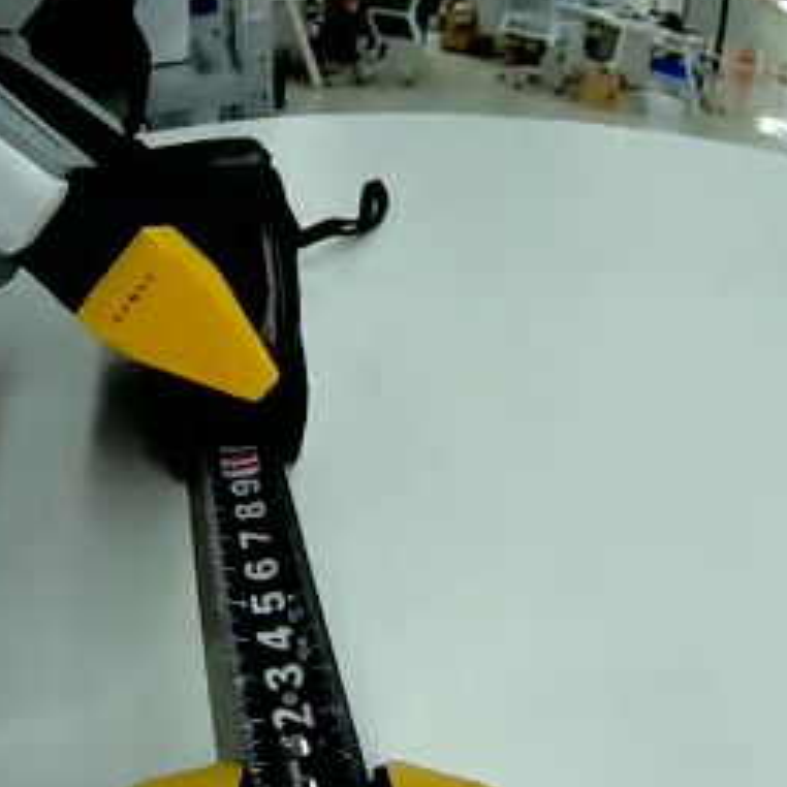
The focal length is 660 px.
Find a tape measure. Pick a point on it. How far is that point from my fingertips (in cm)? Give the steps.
Where the fingertips would meet: pixel (335, 741), depth ≈ 12.5 cm
Tape measure: pixel (302, 760), depth ≈ 11.1 cm
Forward = object depth - fingertip depth = 11.1 - 12.5 = -1.4 cm
Right of the fingertips ≈ -0.7 cm
Down from the fingertips ≈ -0.3 cm
Total distance = √(forward² + right² + down²) = √((-1.4)² + (-0.7)² + (-0.3)²) = 1.6 cm
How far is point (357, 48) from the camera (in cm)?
358.5
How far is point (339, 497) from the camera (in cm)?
19.4
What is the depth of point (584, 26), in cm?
353.9
